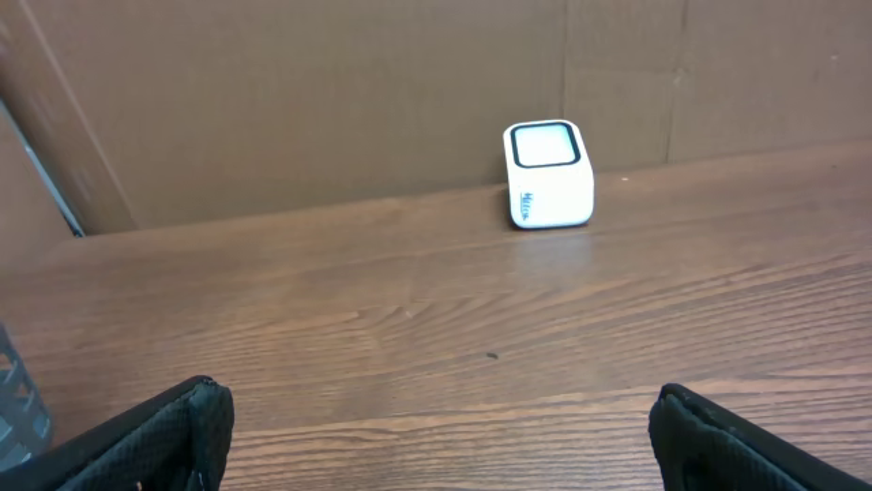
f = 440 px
Q: What's the planar correction from the current tool axis to the grey basket near (25, 422)?
A: Left: 0.223 m / down: 0.118 m
Q: would 0.05 m of forward travel leave the gripper short of the grey basket near (25, 422)
A: Yes
